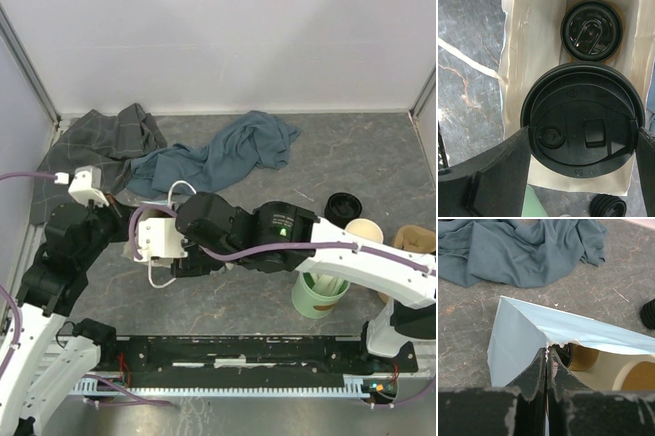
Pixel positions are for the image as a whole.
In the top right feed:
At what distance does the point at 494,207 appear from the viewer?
0.091 m

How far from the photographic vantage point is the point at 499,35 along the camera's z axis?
15.45 inches

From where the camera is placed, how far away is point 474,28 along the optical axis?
377 mm

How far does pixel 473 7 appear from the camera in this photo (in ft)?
1.211

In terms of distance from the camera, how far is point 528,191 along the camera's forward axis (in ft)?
1.491

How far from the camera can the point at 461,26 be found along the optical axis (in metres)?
0.371

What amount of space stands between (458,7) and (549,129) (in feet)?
1.011

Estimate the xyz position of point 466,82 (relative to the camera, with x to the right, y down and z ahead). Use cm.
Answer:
(-13.1, -4.4, 39.2)

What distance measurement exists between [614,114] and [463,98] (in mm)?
318

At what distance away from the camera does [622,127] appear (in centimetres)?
13.6

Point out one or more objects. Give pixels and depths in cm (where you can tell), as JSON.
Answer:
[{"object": "pale blue paper bag", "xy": [525, 61]}, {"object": "takeout coffee cup", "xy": [582, 132], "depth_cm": 14.2}]

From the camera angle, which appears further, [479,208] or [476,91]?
[476,91]

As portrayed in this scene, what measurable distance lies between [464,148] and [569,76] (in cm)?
32.9

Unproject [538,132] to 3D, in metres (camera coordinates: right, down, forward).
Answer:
(-0.004, 0.016, 0.147)

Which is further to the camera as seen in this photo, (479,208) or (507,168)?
(507,168)

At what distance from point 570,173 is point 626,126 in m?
0.052

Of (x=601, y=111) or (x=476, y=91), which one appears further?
(x=476, y=91)

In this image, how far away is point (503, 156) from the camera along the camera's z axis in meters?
0.100
